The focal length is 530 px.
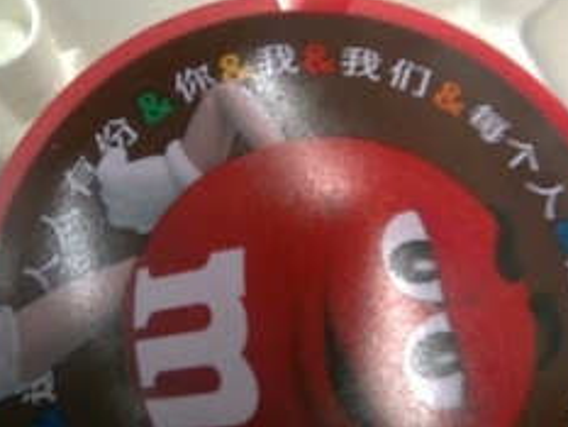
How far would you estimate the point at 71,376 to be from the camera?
1.55 inches

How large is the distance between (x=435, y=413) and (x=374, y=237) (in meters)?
0.014

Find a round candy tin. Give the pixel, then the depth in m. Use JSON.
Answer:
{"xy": [310, 289], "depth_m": 0.042}

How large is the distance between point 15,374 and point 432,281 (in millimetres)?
33

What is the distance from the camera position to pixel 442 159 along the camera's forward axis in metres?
0.046

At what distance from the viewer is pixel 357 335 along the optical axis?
0.138ft

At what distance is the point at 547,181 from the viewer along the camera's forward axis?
4.6 cm

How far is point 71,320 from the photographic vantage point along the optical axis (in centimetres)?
3.9

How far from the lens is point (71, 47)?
0.110 m

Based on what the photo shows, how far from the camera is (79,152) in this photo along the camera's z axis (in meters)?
0.042

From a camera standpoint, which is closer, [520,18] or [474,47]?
[474,47]

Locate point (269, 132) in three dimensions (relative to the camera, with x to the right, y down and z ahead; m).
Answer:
(-0.001, -0.007, 0.044)

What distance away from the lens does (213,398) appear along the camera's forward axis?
40mm

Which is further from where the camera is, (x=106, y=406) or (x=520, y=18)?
(x=520, y=18)

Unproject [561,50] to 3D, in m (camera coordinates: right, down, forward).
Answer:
(0.095, -0.057, 0.197)

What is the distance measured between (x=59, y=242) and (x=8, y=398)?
0.013 m

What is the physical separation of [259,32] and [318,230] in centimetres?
1.7
